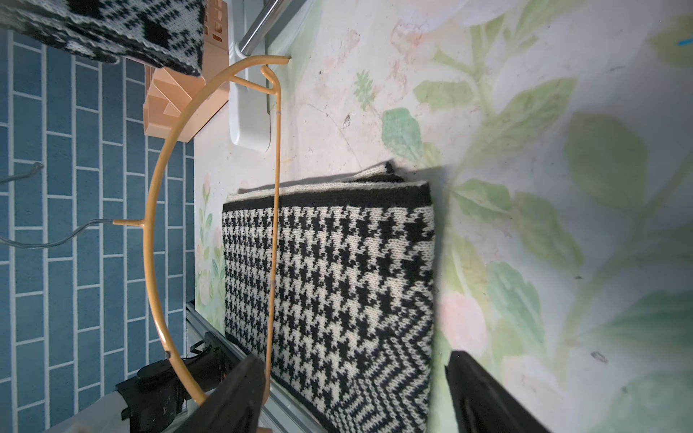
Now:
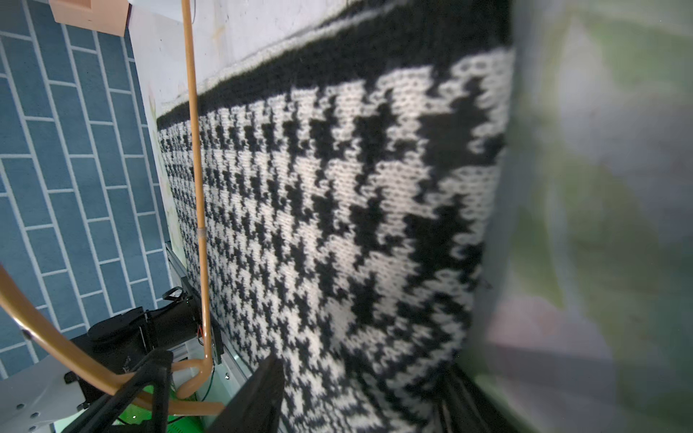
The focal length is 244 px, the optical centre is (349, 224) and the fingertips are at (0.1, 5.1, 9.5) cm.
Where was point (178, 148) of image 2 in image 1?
[245, 224]
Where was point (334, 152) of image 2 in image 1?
[368, 234]
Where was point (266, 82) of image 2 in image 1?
[330, 199]
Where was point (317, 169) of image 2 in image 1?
[359, 241]
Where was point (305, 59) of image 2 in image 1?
[355, 195]
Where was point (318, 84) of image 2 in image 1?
[361, 205]
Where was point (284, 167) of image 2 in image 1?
[338, 240]
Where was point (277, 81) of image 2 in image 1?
[337, 200]
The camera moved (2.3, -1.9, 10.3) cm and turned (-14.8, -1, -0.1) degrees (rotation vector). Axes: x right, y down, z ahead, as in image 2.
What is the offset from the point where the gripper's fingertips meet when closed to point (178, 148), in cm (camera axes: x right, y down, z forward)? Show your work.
In image 1: (245, 224)
Lens distortion: small
Corrected for the turn = (245, 224) rotated by (14.8, 1, 0.1) degrees = (247, 160)
Shift in x = 247 - 178 = 69 px
Pixels from centre = 247 - 349 = -102 px
Depth = (focal length * move right - pixels from centre * move ahead) / shift = (244 * 2.3 - (-102) * 10.3) / 69 = (561.2 - (-1050.6)) / 69 = 1611.8 / 69 = 23.4 cm
Right of the camera: about -16.5 cm
Down from the camera: about -6.8 cm
From the fingertips = (right, down, depth) - fingertips = (-16.5, -6.8, 23.4) - (0.1, 5.1, 9.5) = (-16.6, -11.9, 13.9) cm
Between the fingers? no
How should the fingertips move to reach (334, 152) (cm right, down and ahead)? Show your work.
In image 1: (368, 234)
Lens distortion: small
Corrected for the turn = (368, 234) rotated by (14.8, 1, 0.1) degrees = (373, 170)
Shift in x = 373 - 334 = 39 px
Pixels from centre = 373 - 349 = 24 px
Depth = (focal length * move right - pixels from centre * move ahead) / shift = (244 * 2.3 - 24 * 10.3) / 39 = (561.2 - 247.2) / 39 = 314 / 39 = 8.1 cm
Right of the camera: about -0.5 cm
Down from the camera: about -2.2 cm
From the fingertips = (right, down, depth) - fingertips = (-0.5, -2.2, 8.1) - (0.1, 5.1, 9.5) = (-0.6, -7.3, -1.4) cm
Between the fingers? no
